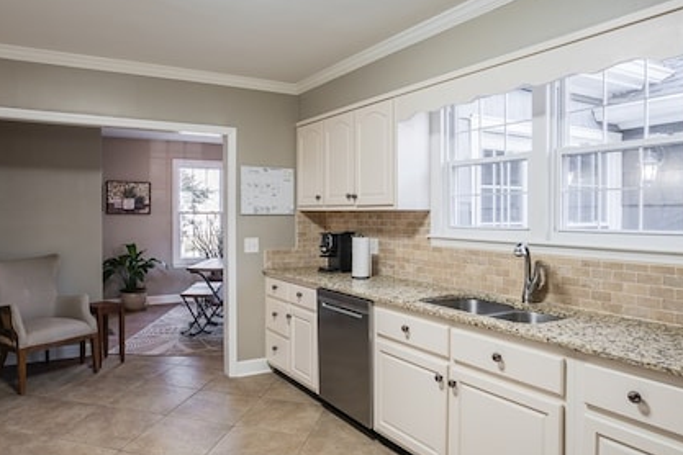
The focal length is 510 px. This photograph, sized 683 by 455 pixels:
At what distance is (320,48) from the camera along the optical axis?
3538mm

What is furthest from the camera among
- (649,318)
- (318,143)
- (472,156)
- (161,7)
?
(318,143)

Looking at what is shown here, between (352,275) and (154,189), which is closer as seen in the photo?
(352,275)

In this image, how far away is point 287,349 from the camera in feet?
13.1

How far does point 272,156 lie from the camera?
4.36 meters

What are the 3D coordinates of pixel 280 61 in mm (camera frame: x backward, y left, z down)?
(-3797, 460, -1236)

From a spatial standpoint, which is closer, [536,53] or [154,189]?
[536,53]

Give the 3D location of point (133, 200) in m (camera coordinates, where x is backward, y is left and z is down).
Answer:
(-7.44, 3.13, -0.41)

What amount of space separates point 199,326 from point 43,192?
2.32 m

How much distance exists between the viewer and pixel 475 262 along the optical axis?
10.3 feet

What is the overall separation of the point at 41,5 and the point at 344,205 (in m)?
2.26

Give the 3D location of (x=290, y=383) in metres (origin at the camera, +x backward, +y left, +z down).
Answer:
(-4.07, 0.42, 1.25)

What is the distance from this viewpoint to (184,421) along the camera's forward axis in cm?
328

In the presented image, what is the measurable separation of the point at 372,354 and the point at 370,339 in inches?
3.4

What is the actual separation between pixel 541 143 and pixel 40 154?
430cm

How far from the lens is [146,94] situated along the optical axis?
12.5 ft

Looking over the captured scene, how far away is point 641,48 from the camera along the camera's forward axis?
213 centimetres

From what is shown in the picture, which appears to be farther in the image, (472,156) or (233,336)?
(233,336)

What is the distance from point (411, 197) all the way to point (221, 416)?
1938 millimetres

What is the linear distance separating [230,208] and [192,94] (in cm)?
96

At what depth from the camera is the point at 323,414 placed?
3.47m

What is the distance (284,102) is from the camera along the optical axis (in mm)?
4446

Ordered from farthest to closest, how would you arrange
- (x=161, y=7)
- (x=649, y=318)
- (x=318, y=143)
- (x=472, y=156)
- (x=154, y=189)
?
(x=154, y=189) > (x=318, y=143) > (x=472, y=156) > (x=161, y=7) > (x=649, y=318)
